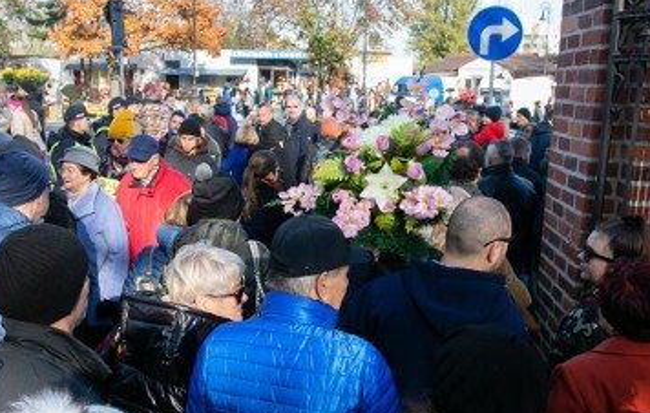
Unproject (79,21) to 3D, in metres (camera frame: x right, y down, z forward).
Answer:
(-12.73, -9.56, 37.60)

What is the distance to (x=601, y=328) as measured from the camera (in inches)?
113

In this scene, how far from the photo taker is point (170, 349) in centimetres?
257

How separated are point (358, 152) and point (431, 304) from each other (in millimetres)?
1266

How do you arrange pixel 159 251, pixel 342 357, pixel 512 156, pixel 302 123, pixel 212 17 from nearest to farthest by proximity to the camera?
pixel 342 357 → pixel 159 251 → pixel 512 156 → pixel 302 123 → pixel 212 17

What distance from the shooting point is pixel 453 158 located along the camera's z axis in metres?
4.22

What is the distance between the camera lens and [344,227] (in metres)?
3.62

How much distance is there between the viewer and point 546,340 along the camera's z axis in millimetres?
4294

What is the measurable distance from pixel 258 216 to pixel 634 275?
11.2ft

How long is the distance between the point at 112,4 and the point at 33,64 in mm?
36853

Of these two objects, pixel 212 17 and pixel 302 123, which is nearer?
pixel 302 123

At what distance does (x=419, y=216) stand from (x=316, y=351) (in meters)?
1.53

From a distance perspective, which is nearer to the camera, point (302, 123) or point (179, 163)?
point (179, 163)

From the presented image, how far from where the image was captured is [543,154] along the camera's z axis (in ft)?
32.6

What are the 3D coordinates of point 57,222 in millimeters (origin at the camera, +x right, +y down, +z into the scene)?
(-1615, 92, 4279)

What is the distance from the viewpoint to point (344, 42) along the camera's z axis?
110 ft

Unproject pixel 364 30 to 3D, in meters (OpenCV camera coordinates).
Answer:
(1.85, -8.53, 36.42)

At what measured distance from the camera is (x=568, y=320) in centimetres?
304

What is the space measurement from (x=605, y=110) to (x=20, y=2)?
53.8 metres

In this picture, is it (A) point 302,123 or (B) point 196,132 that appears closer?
(B) point 196,132

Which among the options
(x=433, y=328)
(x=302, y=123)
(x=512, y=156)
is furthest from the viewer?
(x=302, y=123)

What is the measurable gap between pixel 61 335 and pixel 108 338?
52.8 inches

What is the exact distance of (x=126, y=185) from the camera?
5.19 metres
